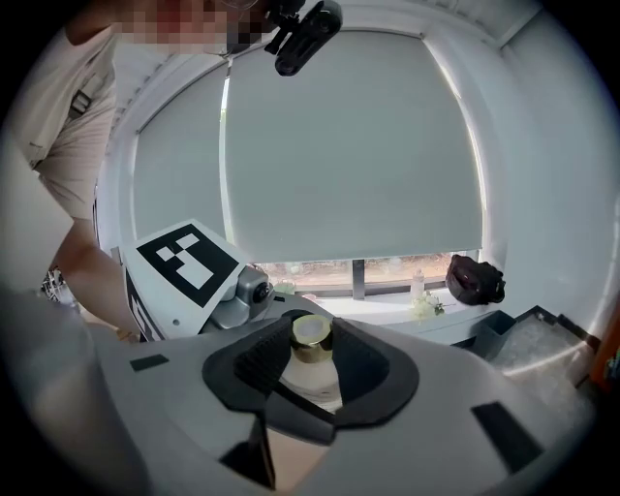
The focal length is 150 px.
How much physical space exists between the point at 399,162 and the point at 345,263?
0.770m

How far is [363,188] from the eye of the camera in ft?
2.518

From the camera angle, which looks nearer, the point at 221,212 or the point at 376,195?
the point at 376,195

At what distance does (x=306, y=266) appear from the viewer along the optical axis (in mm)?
1150

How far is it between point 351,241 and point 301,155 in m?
0.594

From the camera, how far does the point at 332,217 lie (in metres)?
0.828

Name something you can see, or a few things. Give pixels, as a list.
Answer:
- small container [313,333]
- black bag [474,280]

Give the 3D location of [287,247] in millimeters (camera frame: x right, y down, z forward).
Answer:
(-149, 9, 910)

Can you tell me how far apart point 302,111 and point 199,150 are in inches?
34.61

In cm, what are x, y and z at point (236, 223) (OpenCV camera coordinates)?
(-51.7, -15.9, 95.2)

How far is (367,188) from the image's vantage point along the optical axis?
0.763m

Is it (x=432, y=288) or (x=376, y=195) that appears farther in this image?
(x=432, y=288)

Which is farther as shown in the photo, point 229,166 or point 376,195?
point 229,166

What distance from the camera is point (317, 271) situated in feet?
3.750

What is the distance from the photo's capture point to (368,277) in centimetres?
106.0

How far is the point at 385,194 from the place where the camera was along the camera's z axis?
0.751 meters

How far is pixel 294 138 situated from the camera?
0.781 meters

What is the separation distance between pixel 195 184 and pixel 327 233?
1.123 metres
